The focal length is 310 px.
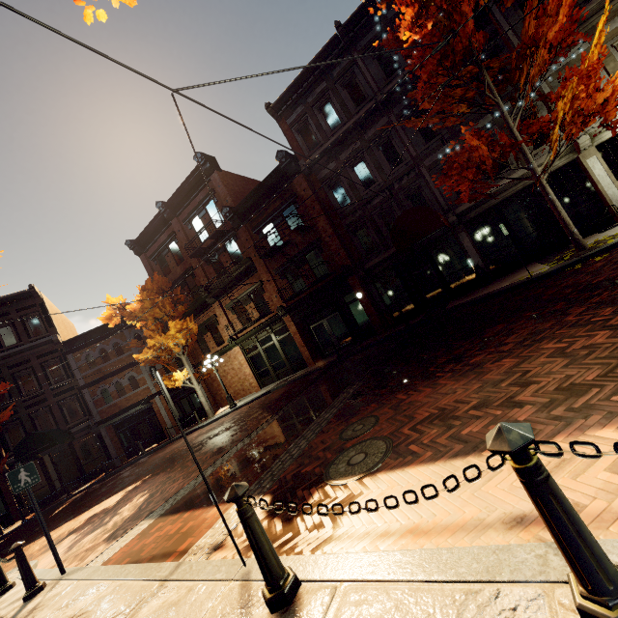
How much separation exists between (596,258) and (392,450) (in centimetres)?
890

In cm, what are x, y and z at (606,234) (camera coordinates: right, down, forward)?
(1030, -259, 1069)

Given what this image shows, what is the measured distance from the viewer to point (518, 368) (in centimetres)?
438

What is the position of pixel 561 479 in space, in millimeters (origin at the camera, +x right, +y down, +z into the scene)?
(1827, 1233, 2236)

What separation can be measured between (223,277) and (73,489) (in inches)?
739

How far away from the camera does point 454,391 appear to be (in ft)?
15.6

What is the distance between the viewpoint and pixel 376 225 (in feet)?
53.4

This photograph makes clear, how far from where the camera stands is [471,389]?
4480mm

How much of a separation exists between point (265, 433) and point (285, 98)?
681 inches

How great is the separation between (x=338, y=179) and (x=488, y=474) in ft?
54.6

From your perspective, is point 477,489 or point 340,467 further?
point 340,467

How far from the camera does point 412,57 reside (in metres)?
9.58

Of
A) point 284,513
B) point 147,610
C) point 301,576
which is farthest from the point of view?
point 284,513

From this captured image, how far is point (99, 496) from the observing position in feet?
43.0

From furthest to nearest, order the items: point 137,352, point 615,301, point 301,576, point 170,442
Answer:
point 137,352, point 170,442, point 615,301, point 301,576

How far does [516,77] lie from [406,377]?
11.0m

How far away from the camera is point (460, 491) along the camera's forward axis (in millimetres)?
2646

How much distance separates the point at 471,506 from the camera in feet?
7.93

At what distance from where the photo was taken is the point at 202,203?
21.2m

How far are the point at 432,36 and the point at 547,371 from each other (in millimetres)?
10069

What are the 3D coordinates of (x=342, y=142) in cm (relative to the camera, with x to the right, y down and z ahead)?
(176, -880, 1633)

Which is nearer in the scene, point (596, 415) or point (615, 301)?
point (596, 415)

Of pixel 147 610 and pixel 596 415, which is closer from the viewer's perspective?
pixel 596 415
